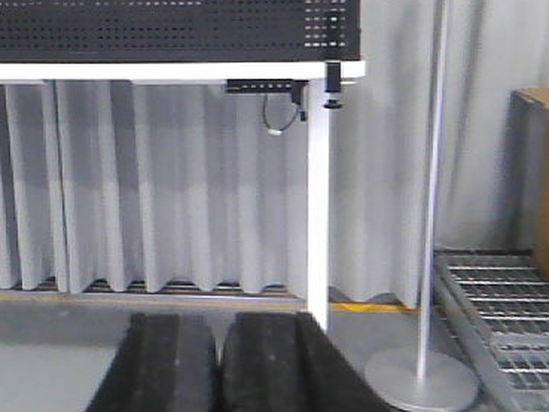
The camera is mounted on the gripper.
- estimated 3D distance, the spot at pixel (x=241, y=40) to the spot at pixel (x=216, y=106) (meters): 0.76
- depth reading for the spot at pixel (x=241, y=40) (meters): 1.39
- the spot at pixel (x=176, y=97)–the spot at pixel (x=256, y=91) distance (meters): 0.79
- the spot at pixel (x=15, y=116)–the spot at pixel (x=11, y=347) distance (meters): 0.67
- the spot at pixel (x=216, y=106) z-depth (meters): 2.14
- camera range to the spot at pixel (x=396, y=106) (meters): 2.13
